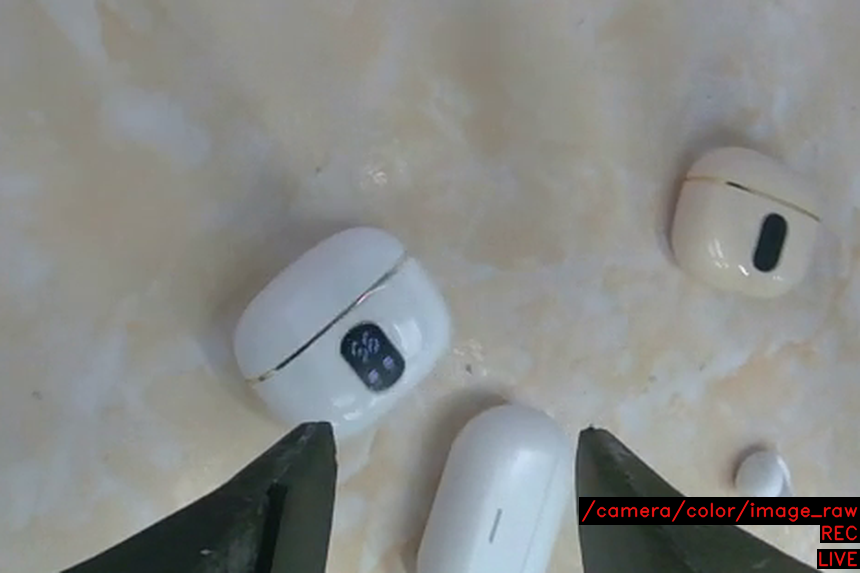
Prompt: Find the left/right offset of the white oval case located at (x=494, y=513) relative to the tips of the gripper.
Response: Right 1.3 centimeters

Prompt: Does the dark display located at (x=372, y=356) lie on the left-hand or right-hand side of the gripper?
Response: Left

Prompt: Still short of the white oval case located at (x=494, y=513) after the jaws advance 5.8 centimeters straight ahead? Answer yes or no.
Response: No

